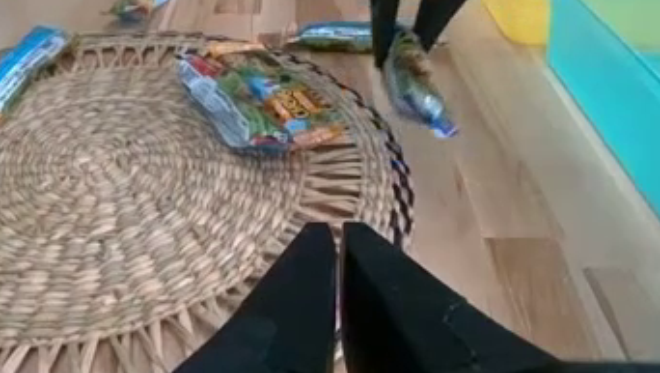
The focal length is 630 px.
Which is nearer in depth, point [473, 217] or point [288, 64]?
Point [473, 217].
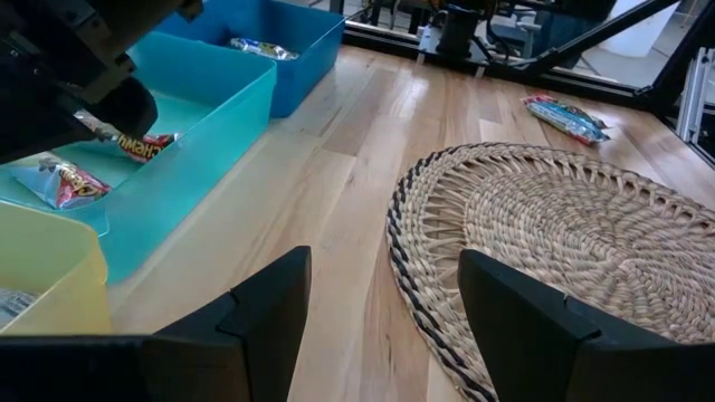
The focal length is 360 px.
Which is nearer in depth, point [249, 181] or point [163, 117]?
Point [249, 181].
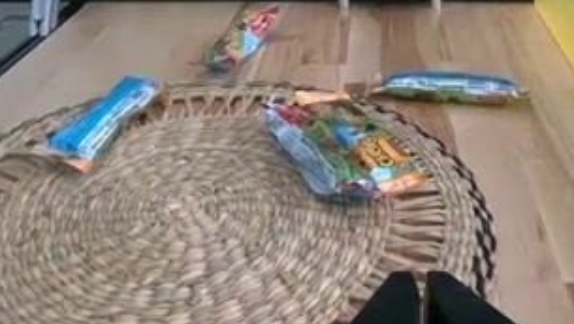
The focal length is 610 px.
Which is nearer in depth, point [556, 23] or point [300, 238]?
Point [300, 238].
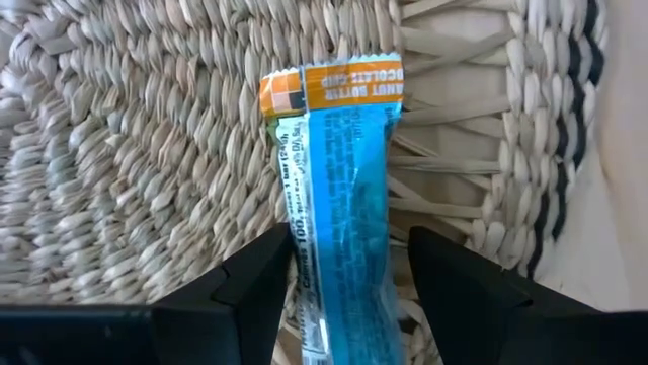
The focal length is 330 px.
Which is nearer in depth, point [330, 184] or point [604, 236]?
Point [330, 184].
